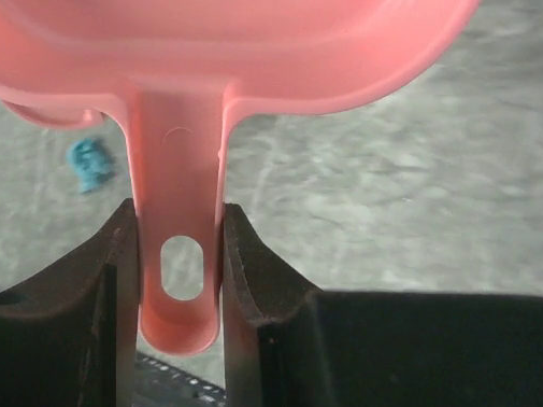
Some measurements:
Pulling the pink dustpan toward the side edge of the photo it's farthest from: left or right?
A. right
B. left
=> A
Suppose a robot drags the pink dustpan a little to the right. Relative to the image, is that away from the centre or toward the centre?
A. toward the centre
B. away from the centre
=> A
